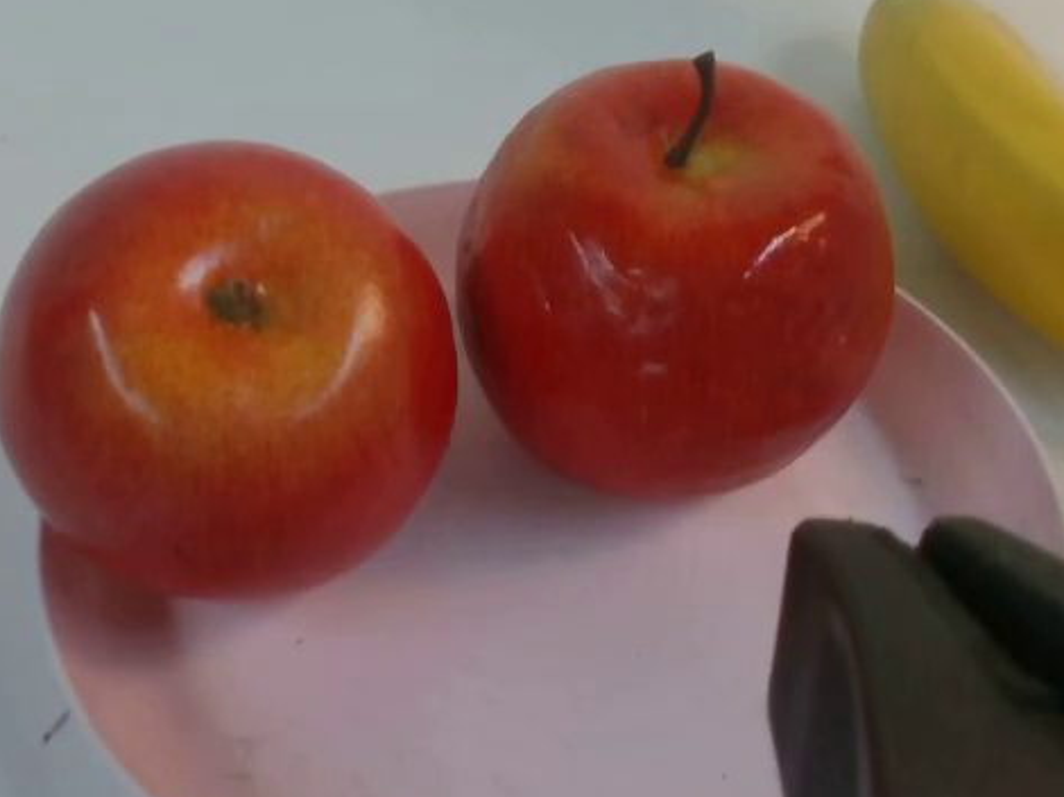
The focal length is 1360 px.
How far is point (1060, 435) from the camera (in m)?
0.243
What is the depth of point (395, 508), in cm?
18.3
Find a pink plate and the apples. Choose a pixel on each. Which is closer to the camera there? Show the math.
Pink plate: at (560, 680), depth ~ 20.9 cm
Apples: at (225, 365), depth ~ 16.7 cm
Compare the depths: 16.7 < 20.9
Closer: apples
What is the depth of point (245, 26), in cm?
31.1
